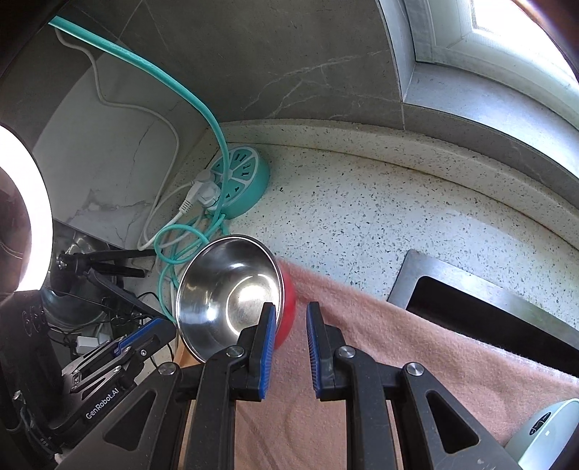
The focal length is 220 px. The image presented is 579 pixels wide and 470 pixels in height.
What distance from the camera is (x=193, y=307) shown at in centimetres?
18.7

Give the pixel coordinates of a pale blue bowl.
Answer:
(550, 434)

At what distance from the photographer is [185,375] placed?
69mm

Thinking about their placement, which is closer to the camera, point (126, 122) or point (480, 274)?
point (480, 274)

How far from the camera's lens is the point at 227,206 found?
29.1 cm

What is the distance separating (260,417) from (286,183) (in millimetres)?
283

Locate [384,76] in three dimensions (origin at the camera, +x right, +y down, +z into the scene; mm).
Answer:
(83, -155, 140)

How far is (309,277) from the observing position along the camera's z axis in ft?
0.655

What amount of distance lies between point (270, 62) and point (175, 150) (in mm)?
252

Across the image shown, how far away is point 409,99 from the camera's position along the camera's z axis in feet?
0.515

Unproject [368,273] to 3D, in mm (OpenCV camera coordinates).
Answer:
(78, 22, 214)

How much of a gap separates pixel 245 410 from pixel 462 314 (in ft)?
0.757

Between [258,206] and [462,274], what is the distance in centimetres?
26.3

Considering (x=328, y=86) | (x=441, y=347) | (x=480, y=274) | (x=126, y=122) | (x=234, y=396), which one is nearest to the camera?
(x=234, y=396)

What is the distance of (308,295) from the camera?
0.195m

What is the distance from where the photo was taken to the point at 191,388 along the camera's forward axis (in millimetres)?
64

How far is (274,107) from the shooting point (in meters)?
0.262

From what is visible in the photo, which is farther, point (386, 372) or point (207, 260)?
point (207, 260)
